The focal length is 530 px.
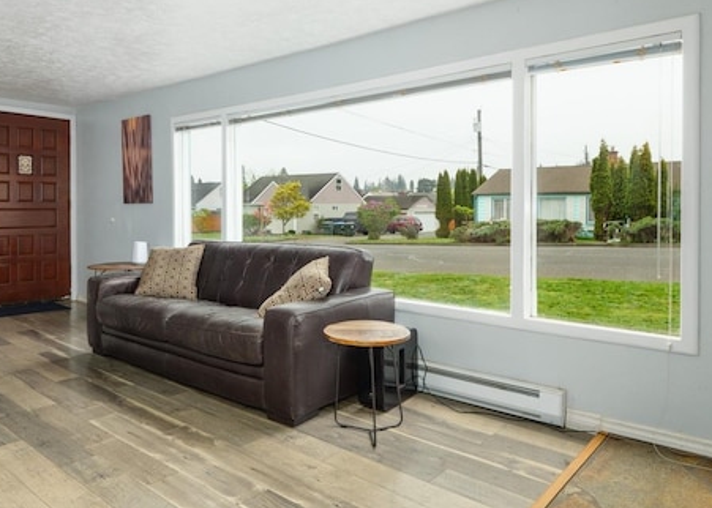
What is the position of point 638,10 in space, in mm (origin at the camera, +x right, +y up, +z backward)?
(1416, 1229, -2693)

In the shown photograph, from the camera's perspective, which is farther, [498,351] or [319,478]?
[498,351]

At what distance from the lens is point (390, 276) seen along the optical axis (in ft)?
12.7

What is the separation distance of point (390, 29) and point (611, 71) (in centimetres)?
143

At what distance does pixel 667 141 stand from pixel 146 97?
4.80 meters

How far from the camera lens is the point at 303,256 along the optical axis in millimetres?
3682

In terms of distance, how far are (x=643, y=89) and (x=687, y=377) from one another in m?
1.47

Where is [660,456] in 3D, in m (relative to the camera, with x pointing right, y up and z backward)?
(1.43, -0.95, -2.59)

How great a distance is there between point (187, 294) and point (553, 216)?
8.72ft

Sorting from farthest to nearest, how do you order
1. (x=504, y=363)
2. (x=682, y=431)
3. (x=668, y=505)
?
(x=504, y=363) > (x=682, y=431) > (x=668, y=505)

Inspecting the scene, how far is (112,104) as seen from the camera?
19.2ft

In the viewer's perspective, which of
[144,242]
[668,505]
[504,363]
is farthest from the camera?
[144,242]

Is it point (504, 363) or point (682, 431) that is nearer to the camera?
point (682, 431)

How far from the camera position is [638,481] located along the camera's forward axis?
2.35 m

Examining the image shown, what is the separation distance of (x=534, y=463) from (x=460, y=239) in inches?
59.0

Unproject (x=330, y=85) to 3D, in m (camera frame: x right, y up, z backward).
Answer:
(-0.19, 1.26, -3.92)

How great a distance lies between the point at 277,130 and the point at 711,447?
3627mm

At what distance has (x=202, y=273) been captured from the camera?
417 cm

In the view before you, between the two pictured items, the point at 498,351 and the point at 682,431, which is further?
the point at 498,351

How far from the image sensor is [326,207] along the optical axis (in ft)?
14.3

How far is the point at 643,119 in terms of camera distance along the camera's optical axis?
111 inches

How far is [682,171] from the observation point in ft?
8.60

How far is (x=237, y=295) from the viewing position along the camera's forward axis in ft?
12.7
